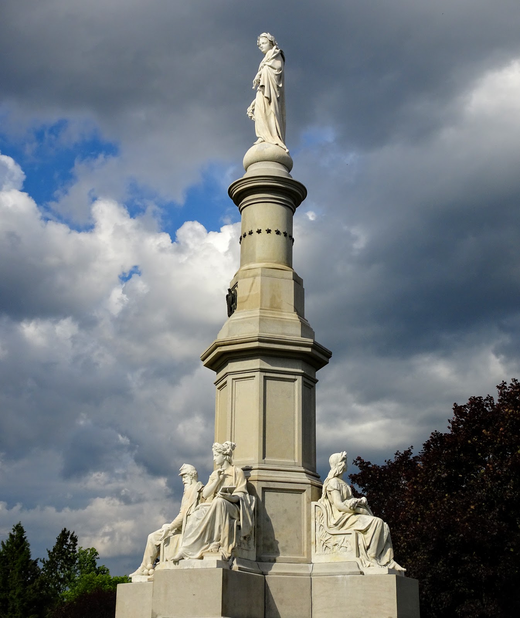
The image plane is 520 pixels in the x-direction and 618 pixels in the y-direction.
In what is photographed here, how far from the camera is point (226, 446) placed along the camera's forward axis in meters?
13.9

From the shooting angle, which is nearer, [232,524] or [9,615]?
[232,524]

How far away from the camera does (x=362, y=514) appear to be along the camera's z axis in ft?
45.8

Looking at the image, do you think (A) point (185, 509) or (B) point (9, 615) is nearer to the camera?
(A) point (185, 509)

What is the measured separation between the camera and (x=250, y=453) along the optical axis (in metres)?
14.5

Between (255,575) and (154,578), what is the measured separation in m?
1.68

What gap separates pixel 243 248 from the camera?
16594 millimetres

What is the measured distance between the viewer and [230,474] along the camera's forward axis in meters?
13.9

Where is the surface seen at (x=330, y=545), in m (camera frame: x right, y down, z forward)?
(1.25, 4.21, 13.94)

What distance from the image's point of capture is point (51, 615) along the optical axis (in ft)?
163

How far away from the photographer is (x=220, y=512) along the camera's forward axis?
1302cm

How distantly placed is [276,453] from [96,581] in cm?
4779

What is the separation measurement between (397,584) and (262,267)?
6.58 metres

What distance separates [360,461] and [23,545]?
97.2 ft

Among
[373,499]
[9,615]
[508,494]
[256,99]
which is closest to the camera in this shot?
[256,99]

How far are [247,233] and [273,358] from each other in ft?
9.66

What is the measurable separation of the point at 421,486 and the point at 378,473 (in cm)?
863

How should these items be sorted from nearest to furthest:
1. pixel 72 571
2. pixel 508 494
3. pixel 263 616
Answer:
1. pixel 263 616
2. pixel 508 494
3. pixel 72 571

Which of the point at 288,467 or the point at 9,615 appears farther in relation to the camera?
the point at 9,615

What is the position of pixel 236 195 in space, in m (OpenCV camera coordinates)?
(-0.50, -2.44, 16.81)

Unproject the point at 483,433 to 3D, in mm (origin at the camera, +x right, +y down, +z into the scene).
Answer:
(6863, 3814, 24047)

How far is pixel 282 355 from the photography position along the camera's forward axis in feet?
49.7

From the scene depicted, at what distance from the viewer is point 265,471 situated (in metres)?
14.3
